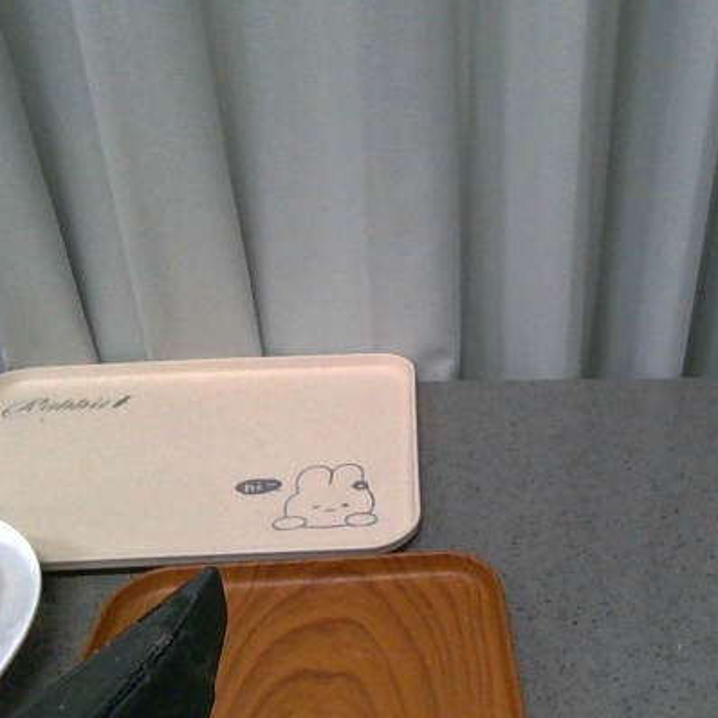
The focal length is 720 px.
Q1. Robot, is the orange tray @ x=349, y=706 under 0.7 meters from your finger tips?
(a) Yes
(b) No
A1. (a) Yes

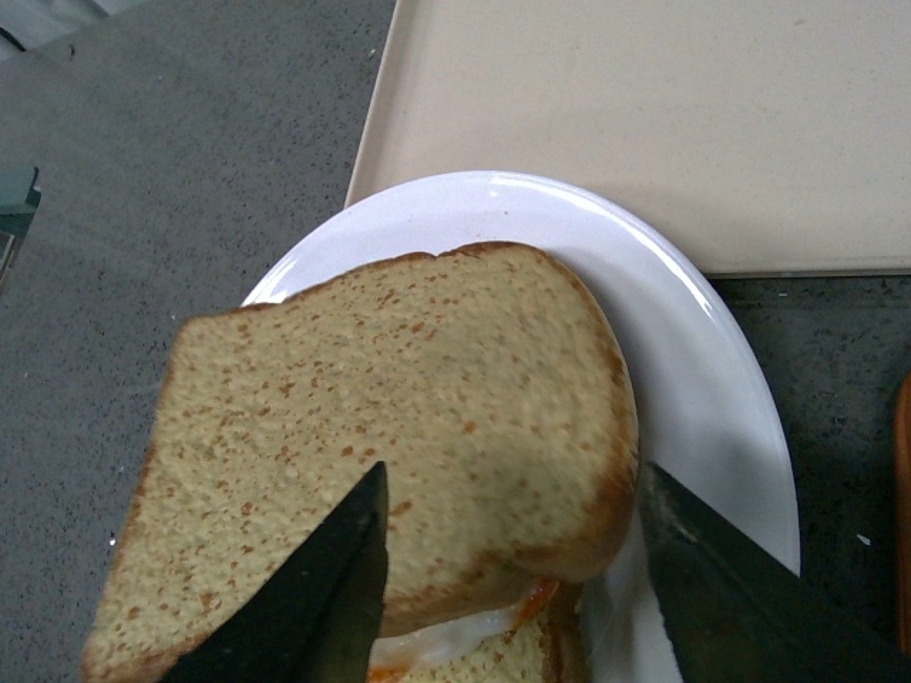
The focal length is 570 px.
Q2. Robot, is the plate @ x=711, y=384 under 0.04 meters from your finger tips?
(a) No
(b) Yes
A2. (a) No

